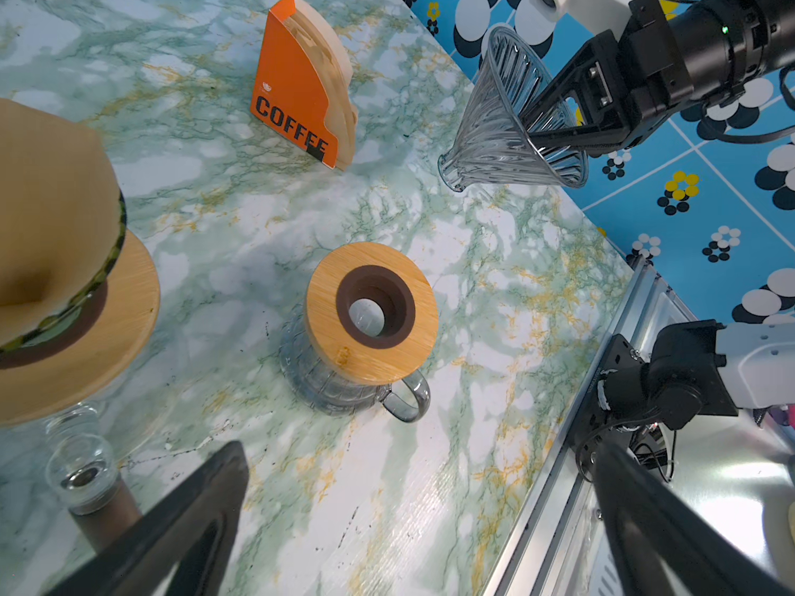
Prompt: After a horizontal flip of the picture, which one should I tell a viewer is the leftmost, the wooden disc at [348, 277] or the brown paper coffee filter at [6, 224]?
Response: the wooden disc

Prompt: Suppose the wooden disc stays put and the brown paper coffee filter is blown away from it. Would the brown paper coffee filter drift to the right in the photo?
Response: no

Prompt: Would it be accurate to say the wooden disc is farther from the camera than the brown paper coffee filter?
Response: yes

